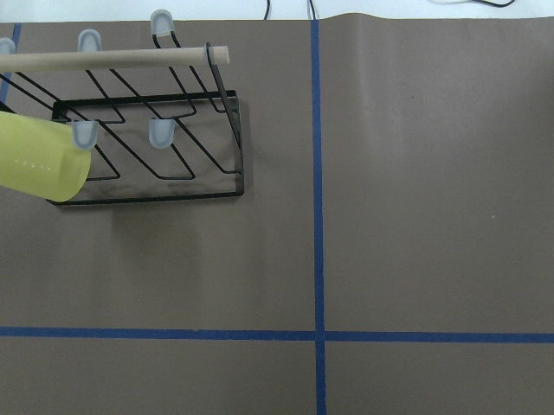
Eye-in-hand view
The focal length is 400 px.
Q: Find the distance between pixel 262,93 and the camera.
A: roughly 0.506 meters
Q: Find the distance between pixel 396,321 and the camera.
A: roughly 0.433 meters
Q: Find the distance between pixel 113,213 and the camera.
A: roughly 0.472 meters
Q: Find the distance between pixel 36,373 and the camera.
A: roughly 0.429 meters
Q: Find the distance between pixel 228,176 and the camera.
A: roughly 0.477 meters
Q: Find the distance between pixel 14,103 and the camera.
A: roughly 0.513 meters
